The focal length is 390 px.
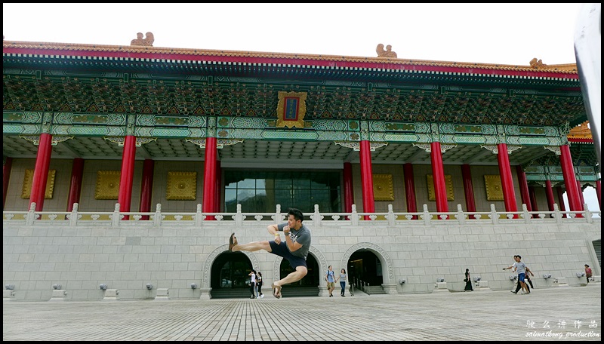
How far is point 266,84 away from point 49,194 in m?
12.8

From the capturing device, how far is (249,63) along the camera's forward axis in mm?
14500

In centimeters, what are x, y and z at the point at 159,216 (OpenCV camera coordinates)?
(-508, 158, 1375)

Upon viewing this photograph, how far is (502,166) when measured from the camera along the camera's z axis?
1758cm

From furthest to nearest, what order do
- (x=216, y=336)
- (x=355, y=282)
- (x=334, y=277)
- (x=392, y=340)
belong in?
(x=355, y=282) → (x=334, y=277) → (x=216, y=336) → (x=392, y=340)

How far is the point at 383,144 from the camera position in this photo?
1716 centimetres

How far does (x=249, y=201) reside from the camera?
821 inches

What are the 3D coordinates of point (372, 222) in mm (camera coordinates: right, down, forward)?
(2658, 1890, 14500)

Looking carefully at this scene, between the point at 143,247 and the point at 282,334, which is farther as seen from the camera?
the point at 143,247

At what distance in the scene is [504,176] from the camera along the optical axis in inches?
685

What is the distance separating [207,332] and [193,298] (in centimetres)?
888

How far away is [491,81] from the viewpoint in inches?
632

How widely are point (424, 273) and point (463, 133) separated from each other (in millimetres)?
7413

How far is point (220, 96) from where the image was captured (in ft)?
52.5

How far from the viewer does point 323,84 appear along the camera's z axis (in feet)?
52.0

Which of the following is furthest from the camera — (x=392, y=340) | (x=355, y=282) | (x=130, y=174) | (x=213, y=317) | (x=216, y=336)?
(x=355, y=282)

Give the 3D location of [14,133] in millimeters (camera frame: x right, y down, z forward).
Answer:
(-11551, -1533, 15484)

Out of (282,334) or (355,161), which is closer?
(282,334)

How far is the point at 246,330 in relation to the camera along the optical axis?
456cm

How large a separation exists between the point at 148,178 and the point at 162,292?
344 inches

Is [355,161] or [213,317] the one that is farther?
[355,161]

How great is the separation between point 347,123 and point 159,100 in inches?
317

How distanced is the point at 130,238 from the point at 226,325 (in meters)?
9.54
